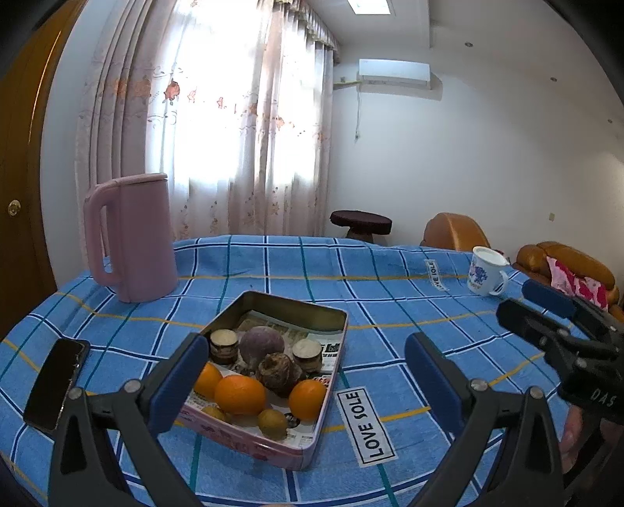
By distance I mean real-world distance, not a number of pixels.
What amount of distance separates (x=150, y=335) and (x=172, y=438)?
0.162m

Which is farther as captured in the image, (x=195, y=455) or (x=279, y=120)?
(x=279, y=120)

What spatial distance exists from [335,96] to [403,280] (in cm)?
267.4

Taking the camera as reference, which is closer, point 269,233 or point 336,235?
point 269,233

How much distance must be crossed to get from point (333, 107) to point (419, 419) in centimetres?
293.2

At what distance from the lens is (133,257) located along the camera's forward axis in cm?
31.7

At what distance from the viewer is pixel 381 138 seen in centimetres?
225.6

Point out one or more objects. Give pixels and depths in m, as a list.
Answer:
- pink tin [328,398]: 0.182 m

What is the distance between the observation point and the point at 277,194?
1813 millimetres

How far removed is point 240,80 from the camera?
106.6cm

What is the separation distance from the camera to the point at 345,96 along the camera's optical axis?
87.06 inches

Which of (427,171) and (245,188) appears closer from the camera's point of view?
(245,188)

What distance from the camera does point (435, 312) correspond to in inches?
15.10

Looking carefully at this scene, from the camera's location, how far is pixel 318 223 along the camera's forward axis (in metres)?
2.549

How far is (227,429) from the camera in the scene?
141 mm

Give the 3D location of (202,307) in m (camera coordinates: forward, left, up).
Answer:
(0.351, 0.164, -0.065)

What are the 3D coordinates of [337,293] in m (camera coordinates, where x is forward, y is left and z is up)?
(0.434, -0.059, -0.048)

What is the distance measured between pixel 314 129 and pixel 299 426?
7.884ft
